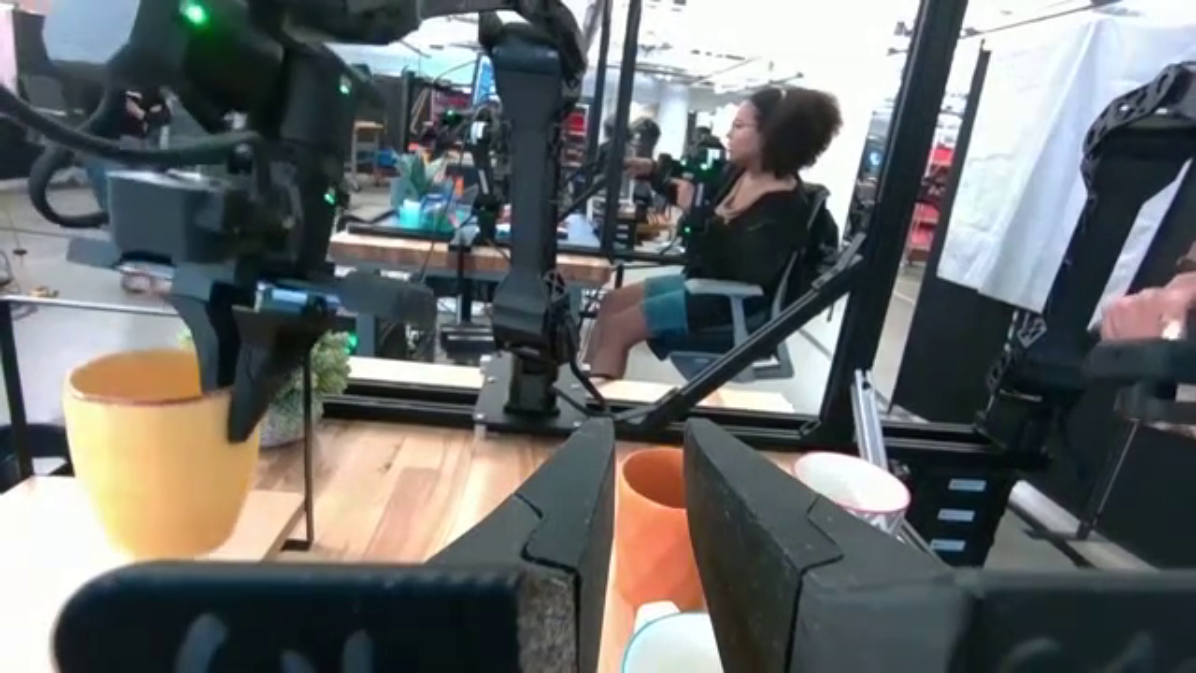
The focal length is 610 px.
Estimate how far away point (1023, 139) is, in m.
2.426
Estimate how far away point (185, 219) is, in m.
0.261
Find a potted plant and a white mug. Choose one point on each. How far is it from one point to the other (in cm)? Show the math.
Potted plant: at (284, 419), depth ≈ 56.7 cm
White mug: at (841, 475), depth ≈ 47.0 cm
Offset across the image ≈ 48.6 cm
Depth offset = 56.7 − 47.0 = 9.7 cm
Straight-line distance = √(offset across the image² + depth offset²) = √(48.6² + 9.7²) = 49.6 cm
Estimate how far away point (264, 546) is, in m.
0.401
